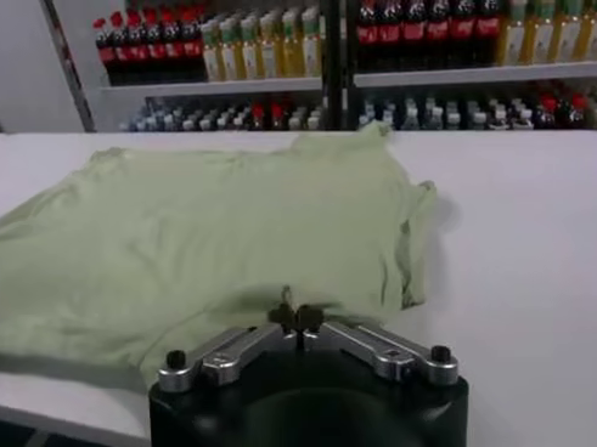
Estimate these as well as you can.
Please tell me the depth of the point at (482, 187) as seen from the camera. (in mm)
528 millimetres.
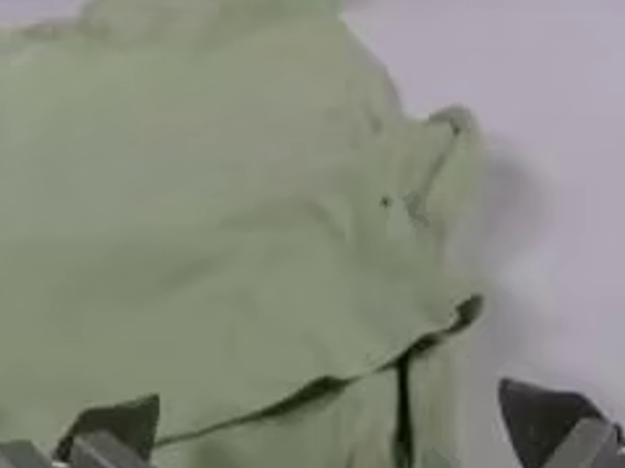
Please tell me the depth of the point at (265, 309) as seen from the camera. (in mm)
303 millimetres.
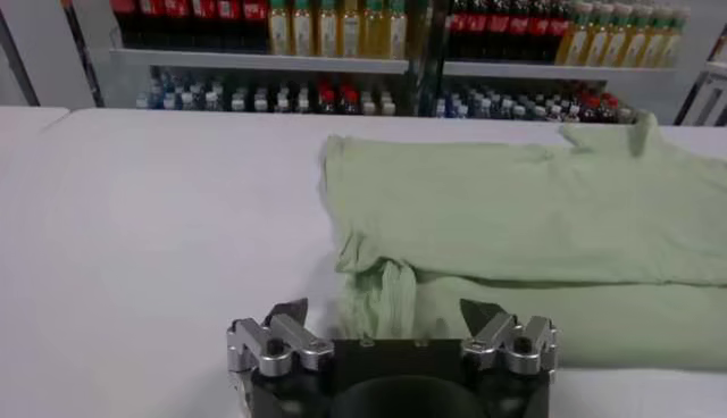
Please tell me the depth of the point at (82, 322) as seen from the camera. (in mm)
238 millimetres.
